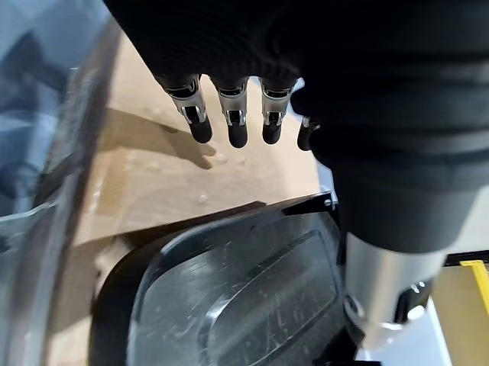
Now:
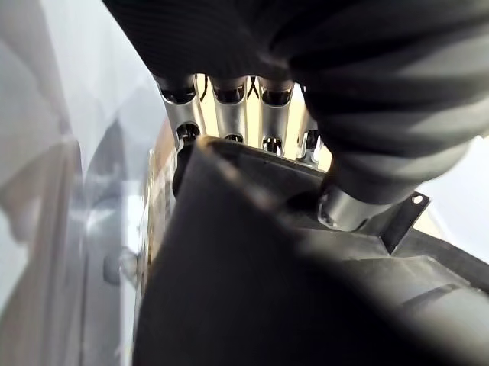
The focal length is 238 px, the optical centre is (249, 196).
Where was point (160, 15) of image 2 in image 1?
on the gripper
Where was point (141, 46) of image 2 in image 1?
on the gripper
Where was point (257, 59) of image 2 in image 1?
on the gripper
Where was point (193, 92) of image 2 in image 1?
on the gripper
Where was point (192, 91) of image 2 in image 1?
on the gripper
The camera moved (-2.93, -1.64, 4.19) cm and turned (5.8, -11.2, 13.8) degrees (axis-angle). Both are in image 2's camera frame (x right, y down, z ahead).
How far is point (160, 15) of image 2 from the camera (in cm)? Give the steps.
Same point in image 1: it moves with the camera, so can't triangulate
Depth by eye ≈ 6.5 cm
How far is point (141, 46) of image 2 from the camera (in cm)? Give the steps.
Same point in image 1: it moves with the camera, so can't triangulate
Depth by eye ≈ 7.7 cm
